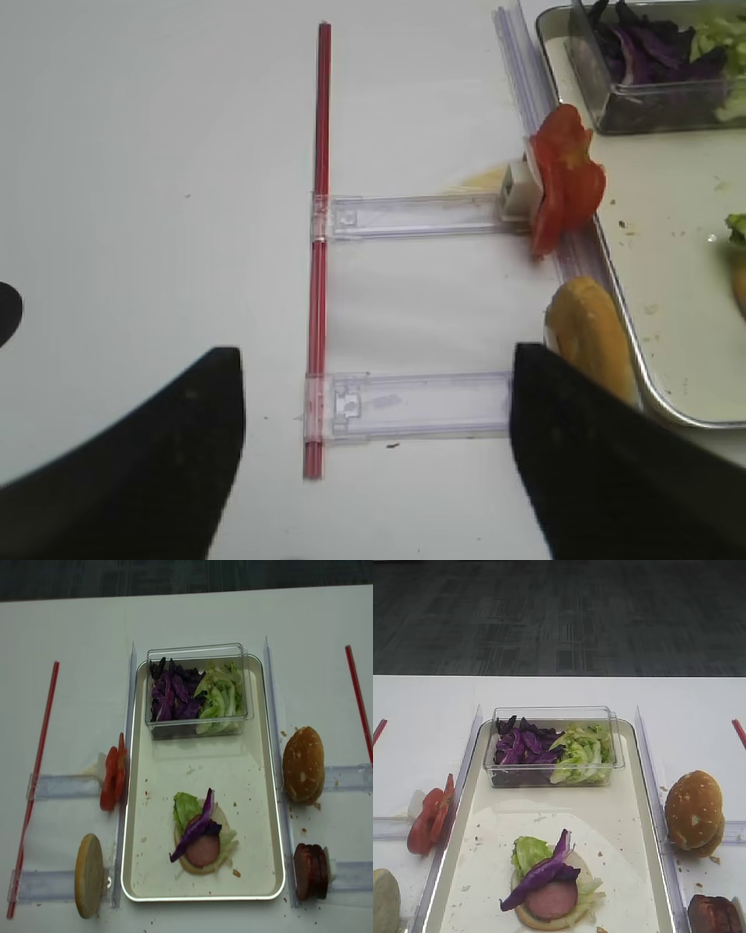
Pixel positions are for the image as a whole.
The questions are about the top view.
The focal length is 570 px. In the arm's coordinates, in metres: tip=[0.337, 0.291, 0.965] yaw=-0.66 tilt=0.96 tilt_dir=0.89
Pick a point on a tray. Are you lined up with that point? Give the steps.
Tray: at (653, 403)
Going straight down, the gripper lands at: (366, 532)
Gap right in the image ≈ 0.156 m
Gap up in the image ≈ 0.059 m
Image right, in the arm's axes = (cos(yaw), sin(yaw)) = (cos(-0.66), sin(-0.66)) = (0.790, -0.613)
Image up, in the arm's axes = (-sin(yaw), cos(yaw)) = (0.613, 0.790)
Move = gap right * image right + gap up * image up = 0.156 * (0.790, -0.613) + 0.059 * (0.613, 0.790) = (0.159, -0.049) m
Goal = tip + move = (0.337, 0.291) + (0.159, -0.049) = (0.496, 0.242) m
Length of the move = sqrt(0.159^2 + (-0.049)^2) = 0.166 m
Lined up (within 0.02 m)? 0.166 >= 0.02, so no
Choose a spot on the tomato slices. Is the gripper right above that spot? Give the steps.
Tomato slices: at (563, 177)
Going straight down, the gripper lands at: (366, 532)
Gap right in the image ≈ 0.125 m
Gap up in the image ≈ 0.194 m
Image right, in the arm's axes = (cos(yaw), sin(yaw)) = (cos(-0.66), sin(-0.66)) = (0.790, -0.613)
Image up, in the arm's axes = (-sin(yaw), cos(yaw)) = (0.613, 0.790)
Move = gap right * image right + gap up * image up = 0.125 * (0.790, -0.613) + 0.194 * (0.613, 0.790) = (0.218, 0.077) m
Goal = tip + move = (0.337, 0.291) + (0.218, 0.077) = (0.555, 0.368) m
Length of the move = sqrt(0.218^2 + 0.077^2) = 0.231 m
Lined up (within 0.02 m)? 0.231 >= 0.02, so no
